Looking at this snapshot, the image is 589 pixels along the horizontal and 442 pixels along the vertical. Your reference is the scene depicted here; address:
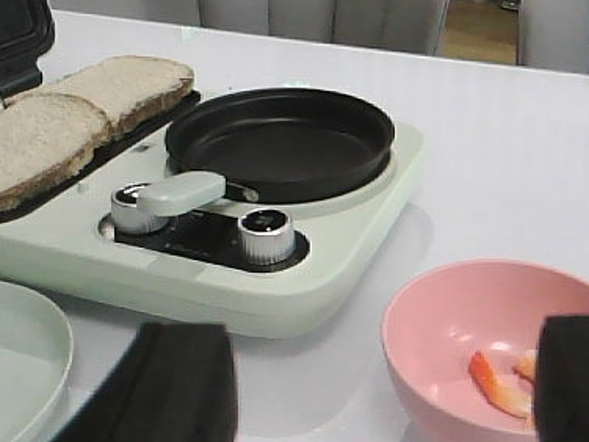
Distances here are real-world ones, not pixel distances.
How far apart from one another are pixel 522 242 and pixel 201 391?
497mm

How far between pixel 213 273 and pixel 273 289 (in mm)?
37

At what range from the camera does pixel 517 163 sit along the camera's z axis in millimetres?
668

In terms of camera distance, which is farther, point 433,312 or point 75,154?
point 75,154

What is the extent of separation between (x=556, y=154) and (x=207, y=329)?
0.634 metres

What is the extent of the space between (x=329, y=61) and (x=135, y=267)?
21.13 inches

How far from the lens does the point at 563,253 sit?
0.545 metres

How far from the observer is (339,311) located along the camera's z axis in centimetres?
49.1

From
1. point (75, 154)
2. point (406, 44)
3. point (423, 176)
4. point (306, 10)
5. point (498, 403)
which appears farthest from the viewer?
point (306, 10)

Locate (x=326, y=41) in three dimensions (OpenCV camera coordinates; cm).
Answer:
(5.9, -33.7, 143.2)

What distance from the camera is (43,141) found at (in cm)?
54.6

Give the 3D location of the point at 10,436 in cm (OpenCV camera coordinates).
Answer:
(-13.9, 10.5, 40.9)

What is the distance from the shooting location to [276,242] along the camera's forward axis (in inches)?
16.91

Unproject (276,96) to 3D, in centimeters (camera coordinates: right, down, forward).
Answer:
(-1.4, -9.9, 61.3)

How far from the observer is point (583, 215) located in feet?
1.927

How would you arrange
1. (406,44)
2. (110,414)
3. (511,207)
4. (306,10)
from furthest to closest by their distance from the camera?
(306,10), (406,44), (511,207), (110,414)

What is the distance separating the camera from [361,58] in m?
0.924

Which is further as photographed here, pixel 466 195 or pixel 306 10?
pixel 306 10

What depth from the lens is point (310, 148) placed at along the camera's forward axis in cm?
57.1

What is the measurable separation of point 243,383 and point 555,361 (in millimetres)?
353

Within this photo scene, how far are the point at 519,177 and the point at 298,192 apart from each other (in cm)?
24.7

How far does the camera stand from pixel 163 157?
22.11 inches
